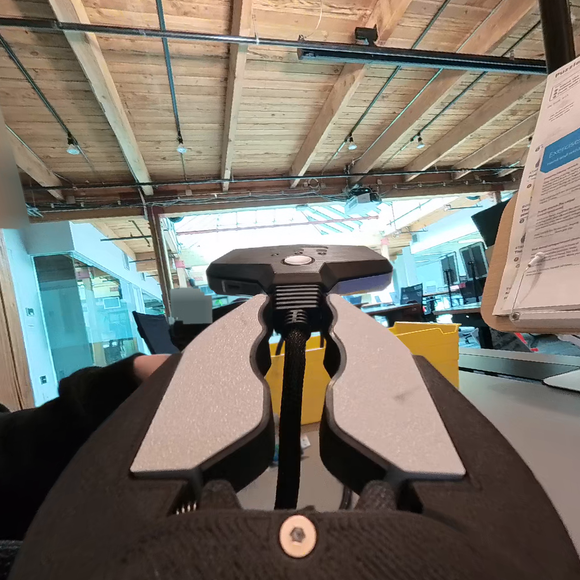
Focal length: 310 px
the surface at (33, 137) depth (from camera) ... 3.91 meters
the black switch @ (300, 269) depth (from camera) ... 0.16 meters
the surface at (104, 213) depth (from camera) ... 5.08 meters
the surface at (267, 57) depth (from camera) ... 3.36 meters
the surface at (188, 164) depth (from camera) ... 5.04 meters
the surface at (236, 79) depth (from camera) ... 3.20 meters
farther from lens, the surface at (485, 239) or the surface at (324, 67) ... the surface at (324, 67)
